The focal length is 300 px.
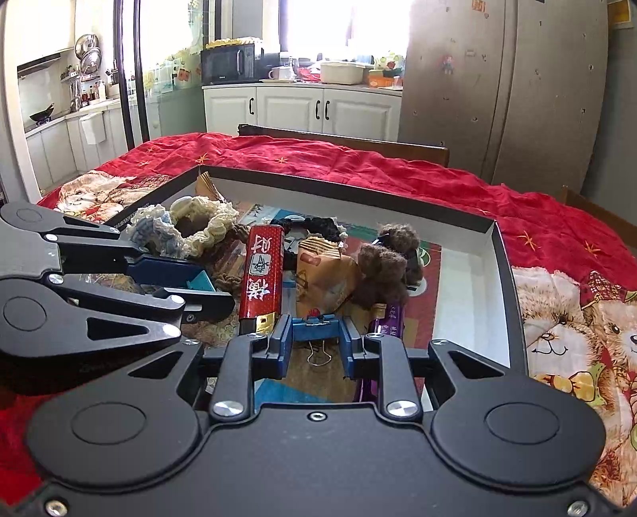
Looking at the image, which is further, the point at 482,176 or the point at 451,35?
the point at 482,176

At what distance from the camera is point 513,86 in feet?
2.766

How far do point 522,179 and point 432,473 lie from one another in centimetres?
134.5

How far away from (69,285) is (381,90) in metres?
1.612

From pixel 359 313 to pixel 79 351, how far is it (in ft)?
0.521

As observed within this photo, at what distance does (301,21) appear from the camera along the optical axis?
167.1 cm

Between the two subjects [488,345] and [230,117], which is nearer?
[488,345]

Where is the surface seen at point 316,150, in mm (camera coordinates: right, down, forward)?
(-1, -156, 444)

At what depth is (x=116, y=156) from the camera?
2.155 meters

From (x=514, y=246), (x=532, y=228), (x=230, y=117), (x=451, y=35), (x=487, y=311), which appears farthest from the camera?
(x=230, y=117)

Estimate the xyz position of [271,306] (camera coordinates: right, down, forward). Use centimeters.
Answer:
(-2.6, 3.2, 16.9)

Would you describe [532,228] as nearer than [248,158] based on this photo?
Yes

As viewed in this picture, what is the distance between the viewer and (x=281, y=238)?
198 mm

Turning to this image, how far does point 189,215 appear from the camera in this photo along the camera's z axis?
0.705ft

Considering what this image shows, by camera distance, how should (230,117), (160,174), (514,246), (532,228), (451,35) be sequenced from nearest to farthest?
(514,246), (532,228), (160,174), (451,35), (230,117)

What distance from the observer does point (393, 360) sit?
0.258 ft

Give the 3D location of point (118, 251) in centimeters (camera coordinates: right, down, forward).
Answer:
(-11.5, 0.0, 14.5)

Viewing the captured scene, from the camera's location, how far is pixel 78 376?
71mm

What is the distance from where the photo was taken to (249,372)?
0.233 feet

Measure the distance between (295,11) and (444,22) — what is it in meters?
1.346

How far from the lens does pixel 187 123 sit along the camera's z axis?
1910 mm

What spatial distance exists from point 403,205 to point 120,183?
1.309 ft

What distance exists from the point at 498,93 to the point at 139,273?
1273 millimetres
